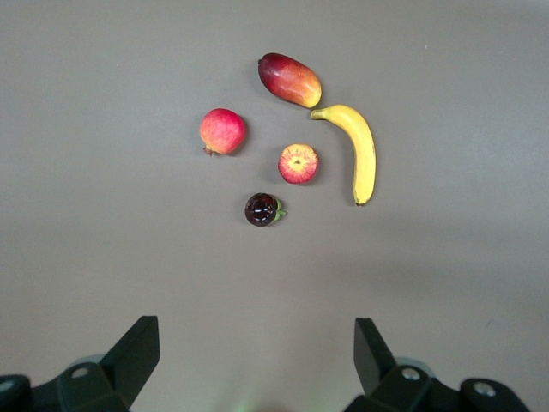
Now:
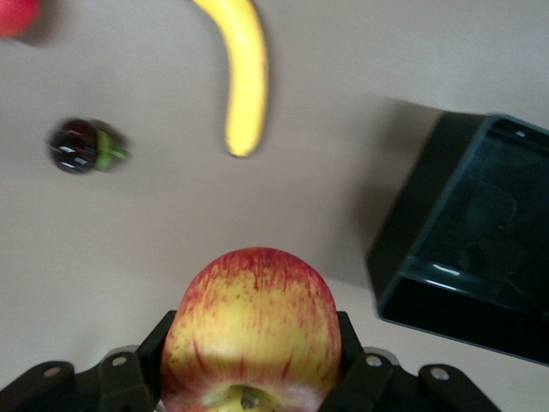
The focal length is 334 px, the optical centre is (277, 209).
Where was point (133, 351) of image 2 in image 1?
on the gripper
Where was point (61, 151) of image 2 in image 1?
[253, 212]
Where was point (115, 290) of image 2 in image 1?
[272, 315]
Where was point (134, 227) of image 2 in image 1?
[288, 263]
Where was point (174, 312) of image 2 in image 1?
on the gripper
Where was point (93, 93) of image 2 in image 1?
[267, 178]
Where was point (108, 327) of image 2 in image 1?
[265, 348]
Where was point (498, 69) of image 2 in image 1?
[518, 130]
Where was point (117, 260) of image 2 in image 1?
[275, 290]
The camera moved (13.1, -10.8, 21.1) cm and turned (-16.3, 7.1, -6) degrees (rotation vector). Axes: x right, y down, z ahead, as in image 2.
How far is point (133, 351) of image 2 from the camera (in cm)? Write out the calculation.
Same point in image 1: it moves with the camera, so can't triangulate
Depth ≈ 11.6 cm
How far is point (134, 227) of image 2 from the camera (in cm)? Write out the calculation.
Same point in image 1: (288, 263)
Lens distortion: small
Without the rotation = (288, 263) rotated by (16.3, -7.1, 6) degrees = (246, 166)
Disparity in x = 246 - 134 = 112 px
Pixels from centre = 246 - 277 = -31 px
Depth = (focal length × move right - pixels from centre × move ahead) / disparity = (334 × 13.1 - (-31) × 21.1) / 112 = (4375.4 - (-654.1)) / 112 = 5029.5 / 112 = 44.9 cm
